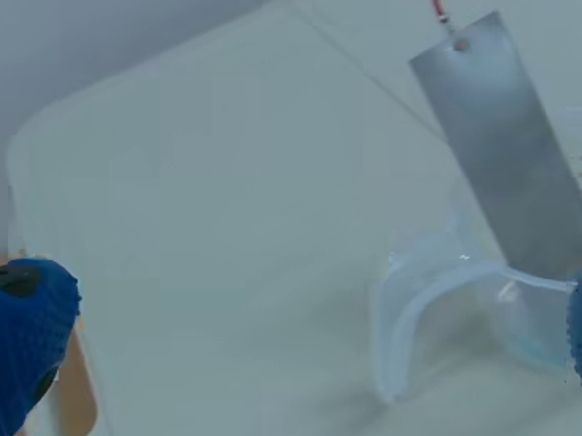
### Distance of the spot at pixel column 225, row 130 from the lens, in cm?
45.2 cm

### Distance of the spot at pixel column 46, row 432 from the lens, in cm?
31.2 cm

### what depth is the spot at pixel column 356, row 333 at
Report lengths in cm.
31.4 cm

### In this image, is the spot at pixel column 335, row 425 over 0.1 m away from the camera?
Yep

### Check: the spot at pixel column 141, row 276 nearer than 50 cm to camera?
Yep

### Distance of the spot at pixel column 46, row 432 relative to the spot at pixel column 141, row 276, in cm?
10.3 cm

